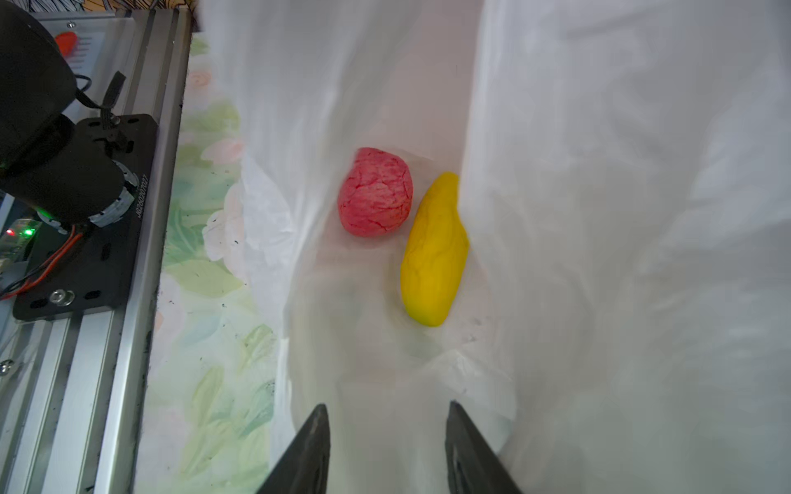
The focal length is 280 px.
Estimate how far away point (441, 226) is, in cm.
21.8
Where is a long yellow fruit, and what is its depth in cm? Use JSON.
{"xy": [434, 253], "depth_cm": 21.3}
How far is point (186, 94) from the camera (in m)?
0.322
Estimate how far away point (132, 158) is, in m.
0.267
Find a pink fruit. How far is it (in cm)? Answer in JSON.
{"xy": [375, 192], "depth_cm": 21.8}
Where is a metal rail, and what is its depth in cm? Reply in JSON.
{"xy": [107, 342], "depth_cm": 20.9}
